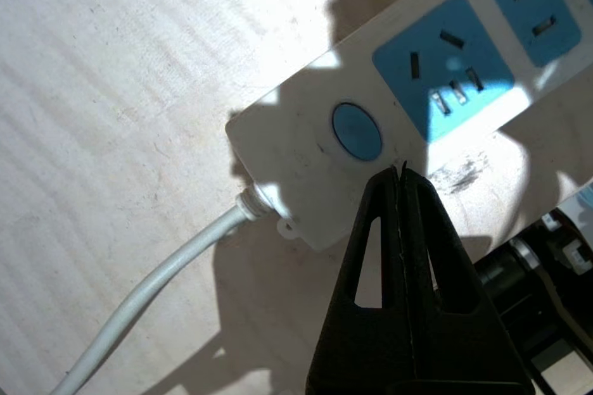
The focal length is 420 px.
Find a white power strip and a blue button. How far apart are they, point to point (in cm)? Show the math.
White power strip: pixel (308, 175), depth ~ 15.5 cm
Blue button: pixel (353, 126), depth ~ 15.3 cm
Difference across the image ~ 2.5 cm
Depth difference = 15.5 - 15.3 = 0.2 cm
Distance = sqrt(difference across the image**2 + depth difference**2) = sqrt(2.5**2 + 0.2**2) = 2.5 cm
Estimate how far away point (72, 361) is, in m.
0.17
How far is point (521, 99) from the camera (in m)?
0.16
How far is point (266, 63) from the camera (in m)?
0.17
